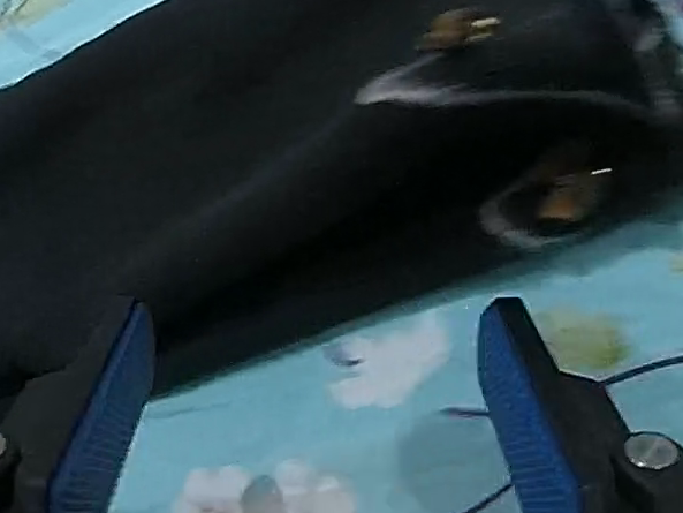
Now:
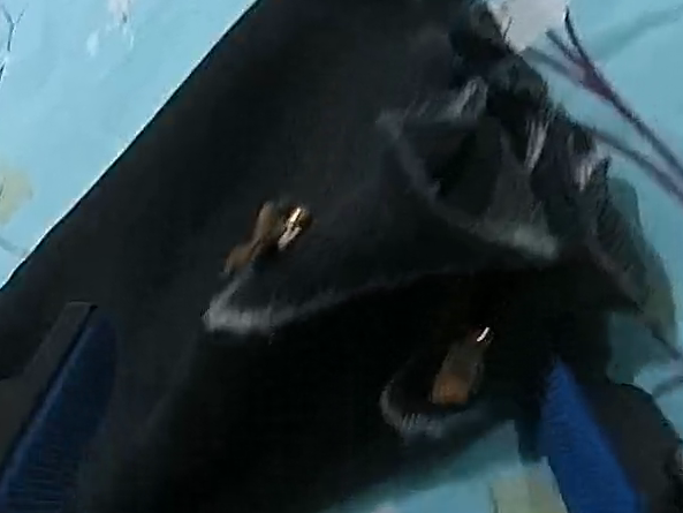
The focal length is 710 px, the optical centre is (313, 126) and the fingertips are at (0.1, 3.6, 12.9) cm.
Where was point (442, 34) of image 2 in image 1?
out of view
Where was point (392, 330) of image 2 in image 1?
[520, 149]
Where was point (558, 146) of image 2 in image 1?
[668, 48]
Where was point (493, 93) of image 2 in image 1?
out of view
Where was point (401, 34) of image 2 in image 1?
out of view
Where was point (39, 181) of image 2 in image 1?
out of view
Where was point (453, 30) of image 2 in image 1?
out of view
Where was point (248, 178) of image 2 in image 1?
[366, 18]
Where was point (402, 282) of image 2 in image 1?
[569, 97]
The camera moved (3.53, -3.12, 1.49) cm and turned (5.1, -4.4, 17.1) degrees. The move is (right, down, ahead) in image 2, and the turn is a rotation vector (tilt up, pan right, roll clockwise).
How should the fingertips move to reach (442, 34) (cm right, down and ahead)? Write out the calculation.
Match in image 1: out of view, so can't triangulate
Estimated depth ≈ 13.5 cm
Right of the camera = (x − centre x) × depth ÷ focal length = (442 − 313) × 13.5 ÷ 710 = 2.5 cm
Down from the camera = (y − centre y) × depth ÷ focal length = (34 − 126) × 13.5 ÷ 710 = -1.7 cm
From the fingertips = (right, down, depth) − fingertips = (2.5, -1.7, 13.5) − (0.1, 3.6, 12.9) = (2.4, -5.3, 0.6) cm
Is that point where the fingertips would close? no
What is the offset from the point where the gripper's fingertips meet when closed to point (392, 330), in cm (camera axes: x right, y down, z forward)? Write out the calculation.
Match in image 1: (520, 149)
Lens distortion: small
With the camera's turn undone = (520, 149) rotated by (-5.1, 4.4, -17.1) degrees = (588, 141)
Shift in x = 588 − 392 = 196 px
Pixels from centre = 588 − 313 = 275 px
Depth = (focal length × move right − pixels from centre × move ahead) ÷ shift = (710 × 3.53 − 275 × 1.49) ÷ 196 = (2506.3 − 409.75) ÷ 196 = 2096.55 ÷ 196 = 10.7 cm
Right of the camera = (x − centre x) × depth ÷ focal length = (392 − 313) × 10.7 ÷ 710 = 1.2 cm
Down from the camera = (y − centre y) × depth ÷ focal length = (330 − 126) × 10.7 ÷ 710 = 3.1 cm
From the fingertips = (right, down, depth) − fingertips = (1.2, 3.1, 10.7) − (0.1, 3.6, 12.9) = (1.1, -0.5, -2.2) cm
Is that point where the fingertips would close? maybe
